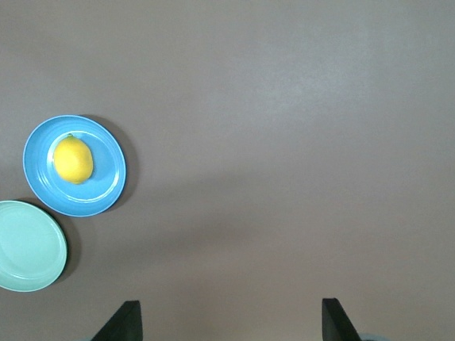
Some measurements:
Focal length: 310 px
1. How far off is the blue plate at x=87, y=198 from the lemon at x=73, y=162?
approximately 3.7 inches
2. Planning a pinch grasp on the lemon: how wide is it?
approximately 2.6 inches
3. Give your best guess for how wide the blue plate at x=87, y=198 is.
approximately 7.8 inches
